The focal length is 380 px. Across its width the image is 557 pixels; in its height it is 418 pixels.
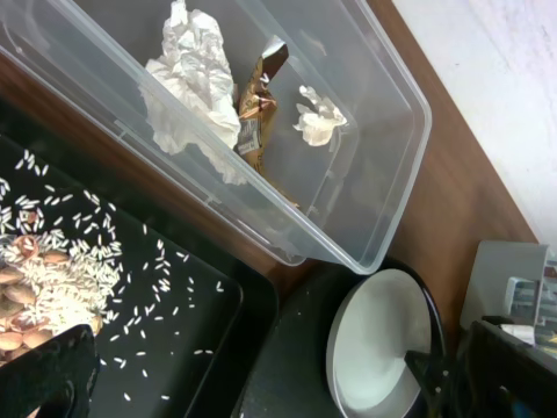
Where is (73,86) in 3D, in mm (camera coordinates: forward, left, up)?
(260, 141, 84)

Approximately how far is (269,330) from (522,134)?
55.4cm

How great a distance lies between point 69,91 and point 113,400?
0.719 ft

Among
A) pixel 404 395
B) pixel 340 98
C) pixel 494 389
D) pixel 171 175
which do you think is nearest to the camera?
pixel 494 389

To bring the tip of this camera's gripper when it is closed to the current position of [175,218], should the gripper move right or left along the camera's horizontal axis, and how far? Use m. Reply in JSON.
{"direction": "left", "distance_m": 0.079}

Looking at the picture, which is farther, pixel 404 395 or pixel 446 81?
pixel 446 81

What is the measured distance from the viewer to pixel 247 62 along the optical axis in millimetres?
355

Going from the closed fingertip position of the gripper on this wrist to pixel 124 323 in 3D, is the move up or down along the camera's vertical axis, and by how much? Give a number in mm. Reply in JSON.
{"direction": "down", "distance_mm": 49}

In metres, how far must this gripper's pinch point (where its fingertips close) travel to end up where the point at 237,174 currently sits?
0.156

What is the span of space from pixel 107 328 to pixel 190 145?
14.2 centimetres

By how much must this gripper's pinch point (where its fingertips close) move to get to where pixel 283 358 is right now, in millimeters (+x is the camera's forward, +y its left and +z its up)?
(274, -5, -112)

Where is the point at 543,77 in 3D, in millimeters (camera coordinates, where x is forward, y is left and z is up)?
(516, -370, 184)

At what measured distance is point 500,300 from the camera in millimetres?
576

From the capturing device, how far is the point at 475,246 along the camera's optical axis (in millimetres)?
647

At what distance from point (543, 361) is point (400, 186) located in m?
0.273

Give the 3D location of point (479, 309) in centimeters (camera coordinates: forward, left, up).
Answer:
(58.7, -31.9, -15.9)

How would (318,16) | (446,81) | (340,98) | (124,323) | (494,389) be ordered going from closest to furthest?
(494,389), (124,323), (318,16), (340,98), (446,81)

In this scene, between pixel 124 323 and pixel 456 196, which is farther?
pixel 456 196

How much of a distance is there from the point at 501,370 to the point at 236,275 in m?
0.266

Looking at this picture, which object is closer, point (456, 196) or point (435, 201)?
point (435, 201)

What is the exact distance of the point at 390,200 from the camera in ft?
1.084

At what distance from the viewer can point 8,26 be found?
0.237 metres

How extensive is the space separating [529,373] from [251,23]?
36.4 cm

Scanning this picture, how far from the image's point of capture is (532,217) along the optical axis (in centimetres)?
78.8

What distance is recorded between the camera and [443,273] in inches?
22.65

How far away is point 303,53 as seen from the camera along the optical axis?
38.5 centimetres

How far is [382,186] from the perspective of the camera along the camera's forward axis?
34.9cm
